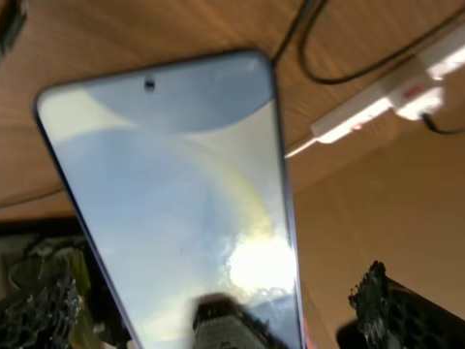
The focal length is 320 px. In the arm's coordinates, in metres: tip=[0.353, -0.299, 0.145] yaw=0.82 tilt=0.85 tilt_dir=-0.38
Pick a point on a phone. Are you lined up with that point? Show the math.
Phone: pixel (161, 134)
Where the gripper would land, going straight down: (186, 195)
Gap right in the image ≈ 0.000 m
Gap up in the image ≈ 0.015 m
Image right, in the arm's axes = (cos(yaw), sin(yaw)) = (cos(0.82), sin(0.82)) = (0.682, 0.731)
Image up, in the arm's axes = (-sin(yaw), cos(yaw)) = (-0.731, 0.682)
Move = gap right × image right + gap up × image up = 0.000 × (0.682, 0.731) + 0.015 × (-0.731, 0.682) = (-0.011, 0.010) m
Goal = tip + move = (0.353, -0.299) + (-0.011, 0.010) = (0.342, -0.289) m
Distance to move = √((-0.011)² + 0.010²) = 0.015 m
Lined up (within 0.02 m)? 0.015 < 0.02, so yes
